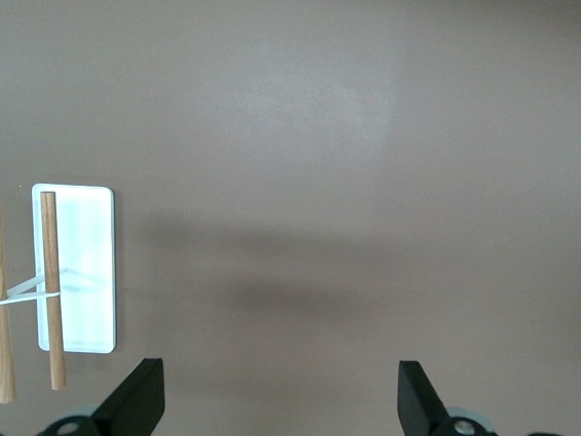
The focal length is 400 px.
Question: Determine whether the point at (74,265) is positioned at a distance of less than 100 cm from the camera. Return a boolean.
Answer: true

Question: What is the depth value of the surface at (201,255) in centimeters? Round it. Digits only.
Answer: 56

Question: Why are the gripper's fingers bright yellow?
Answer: They aren't yellow; the gripper's fingers are black.

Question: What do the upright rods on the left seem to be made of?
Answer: They seem to be made of wood.

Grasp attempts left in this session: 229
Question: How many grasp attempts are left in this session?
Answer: There are 229 grasp attempts left.

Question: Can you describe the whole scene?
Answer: A mostly bare grey-brown surface fills the view, with a soft dark shadow across the middle. At the left is a pale rectangular item with rounded corners, next to tan rods linked by a thin whitish piece. Two dark gripper fingers reach in from the bottom edge.

Question: Estimate the true distance between the point at (74,265) and the surface at (201,255). I need it in centimeters. Round it. Digits only.
Answer: 18

Question: What's the distance to the surface at (86,309) from the camera position in centimeters? Round it. Digits only.
Answer: 57

